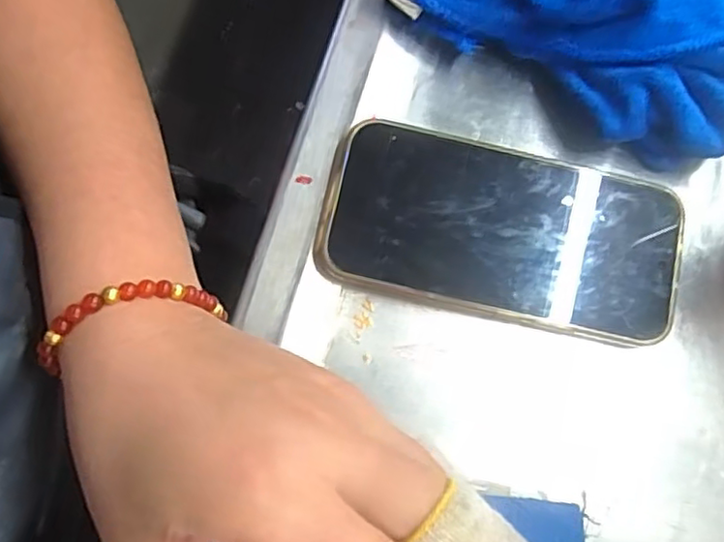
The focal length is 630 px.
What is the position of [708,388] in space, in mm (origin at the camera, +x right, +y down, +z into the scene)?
(157, 53, 286)

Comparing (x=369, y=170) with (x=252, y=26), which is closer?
(x=369, y=170)

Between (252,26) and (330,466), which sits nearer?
(330,466)

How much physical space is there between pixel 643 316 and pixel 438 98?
141 millimetres

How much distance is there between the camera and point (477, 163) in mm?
290

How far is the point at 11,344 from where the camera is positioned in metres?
0.23

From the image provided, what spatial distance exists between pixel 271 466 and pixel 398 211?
150 millimetres

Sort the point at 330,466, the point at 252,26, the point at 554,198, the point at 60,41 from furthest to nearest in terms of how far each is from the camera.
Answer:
the point at 252,26 → the point at 554,198 → the point at 60,41 → the point at 330,466

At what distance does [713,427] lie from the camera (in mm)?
284

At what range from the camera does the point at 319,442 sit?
6.83 inches

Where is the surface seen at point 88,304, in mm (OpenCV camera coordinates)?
(-88, 11, 203)

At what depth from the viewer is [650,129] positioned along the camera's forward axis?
287mm

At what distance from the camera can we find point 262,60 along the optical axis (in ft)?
3.53

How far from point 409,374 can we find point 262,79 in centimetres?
88.0

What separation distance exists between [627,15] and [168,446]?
0.25m

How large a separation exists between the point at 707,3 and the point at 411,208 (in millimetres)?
154

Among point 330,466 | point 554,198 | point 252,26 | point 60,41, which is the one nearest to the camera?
point 330,466

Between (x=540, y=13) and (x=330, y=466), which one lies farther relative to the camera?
(x=540, y=13)

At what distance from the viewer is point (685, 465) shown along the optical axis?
0.28m

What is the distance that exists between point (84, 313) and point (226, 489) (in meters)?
0.08

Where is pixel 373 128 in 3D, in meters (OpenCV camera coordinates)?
(0.005, -0.066, 0.292)

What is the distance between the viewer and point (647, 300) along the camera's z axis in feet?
0.92

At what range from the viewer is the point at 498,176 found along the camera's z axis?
28.9 cm
